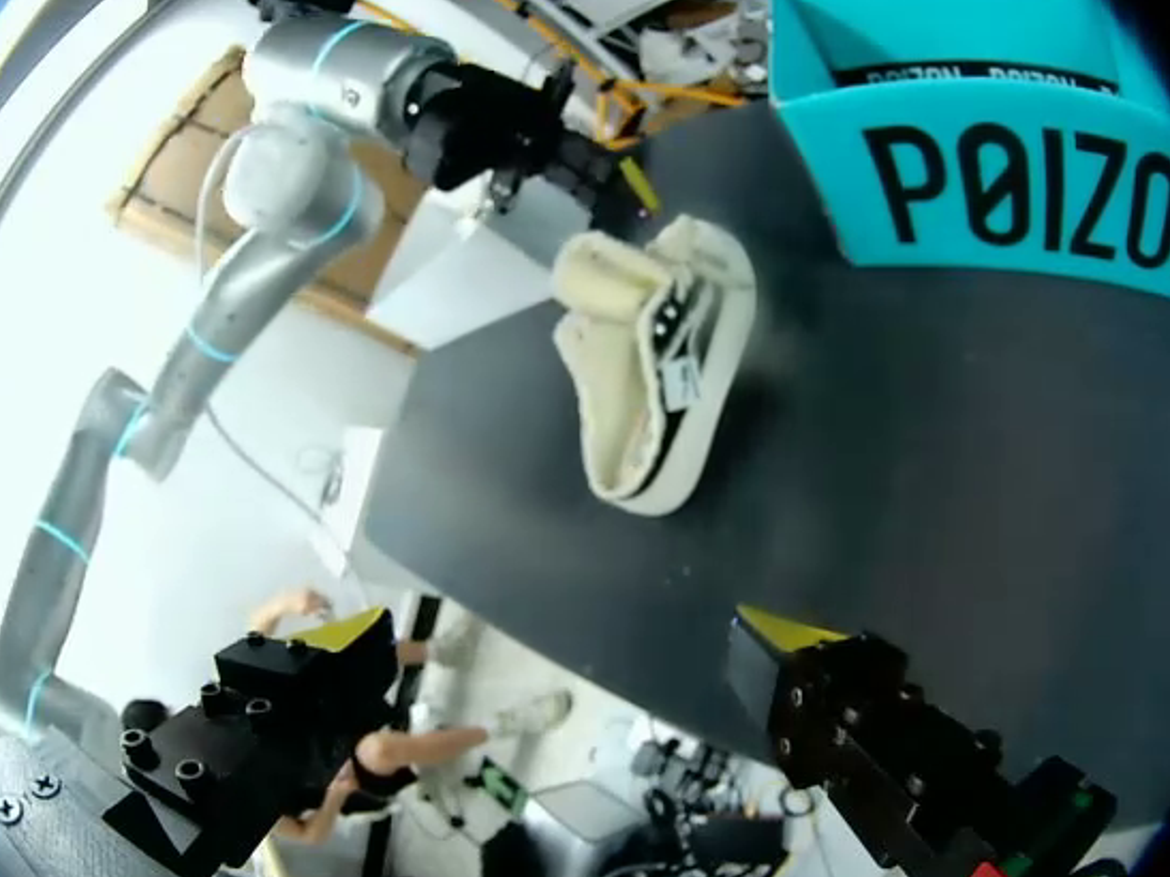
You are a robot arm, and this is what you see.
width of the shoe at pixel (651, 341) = 13.3 centimetres
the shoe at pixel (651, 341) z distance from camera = 28.2 centimetres
